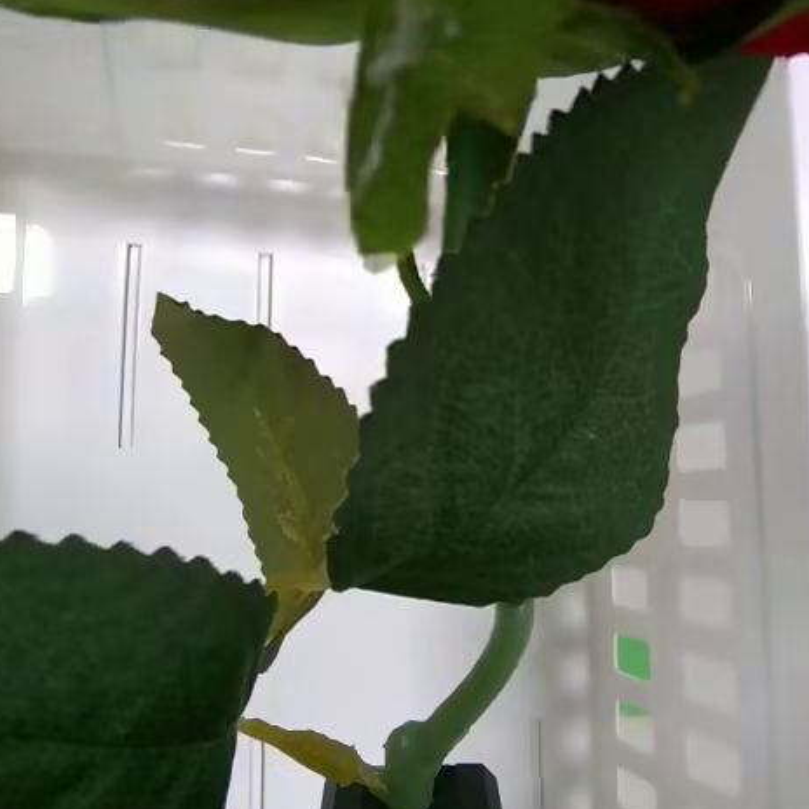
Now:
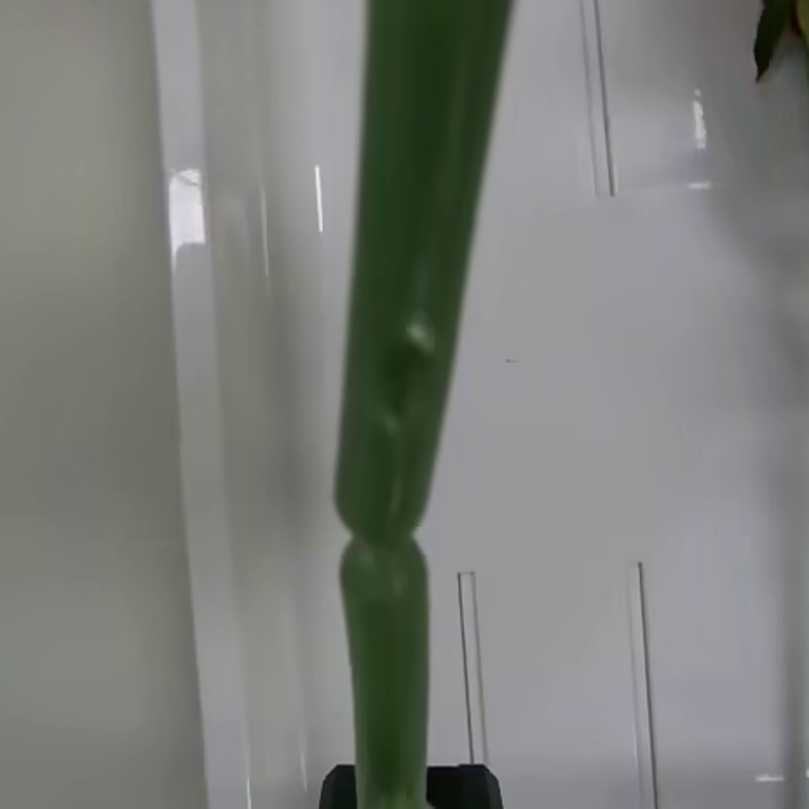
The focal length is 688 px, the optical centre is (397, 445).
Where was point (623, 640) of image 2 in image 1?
[242, 802]
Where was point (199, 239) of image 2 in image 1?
out of view
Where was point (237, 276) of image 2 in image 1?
out of view
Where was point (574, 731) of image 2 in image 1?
out of view
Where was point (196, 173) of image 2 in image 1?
out of view
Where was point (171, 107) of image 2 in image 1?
out of view
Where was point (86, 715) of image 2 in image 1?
out of view
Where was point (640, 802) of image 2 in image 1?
out of view
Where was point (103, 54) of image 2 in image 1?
out of view
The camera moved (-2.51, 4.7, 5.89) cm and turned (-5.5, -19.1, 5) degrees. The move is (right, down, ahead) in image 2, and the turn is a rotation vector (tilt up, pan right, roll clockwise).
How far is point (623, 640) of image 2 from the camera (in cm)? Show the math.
In image 1: (242, 802)
Lens distortion: small
With the camera's turn undone = (242, 802) rotated by (5.5, 19.1, -5) degrees = (503, 720)
Parallax in x = 503 - 623 = -120 px
Pixels from centre = 503 - 397 = 106 px
Depth = (focal length * move right - pixels from centre * move ahead) / parallax = (688 * (-2.51) - 106 * 5.89) / (-120) = (-1726.88 - 624.34) / (-120) = -2351.22 / (-120) = 19.6 cm
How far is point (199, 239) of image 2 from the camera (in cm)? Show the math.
In image 1: out of view, so can't triangulate
Depth by eye: about 17.4 cm
